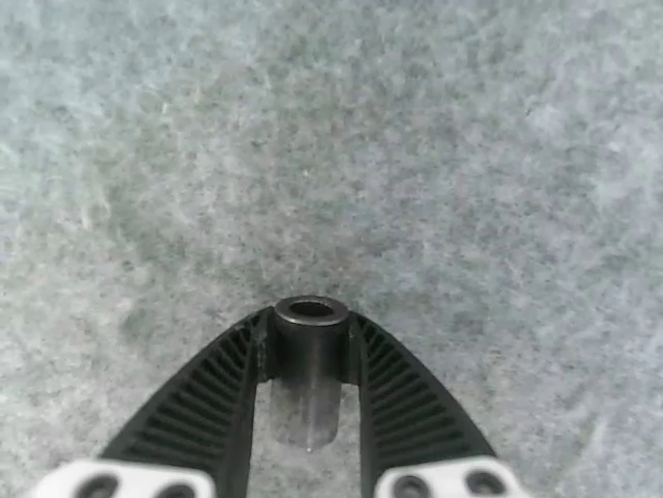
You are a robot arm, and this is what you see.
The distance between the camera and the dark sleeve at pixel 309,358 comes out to 112 millimeters.
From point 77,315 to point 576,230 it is 137 millimeters.
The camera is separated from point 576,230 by 122 millimeters.
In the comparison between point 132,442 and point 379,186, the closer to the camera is point 132,442.
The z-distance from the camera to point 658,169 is 118 millimeters.
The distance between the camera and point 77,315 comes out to 133 millimeters.
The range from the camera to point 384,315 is 128 millimeters.
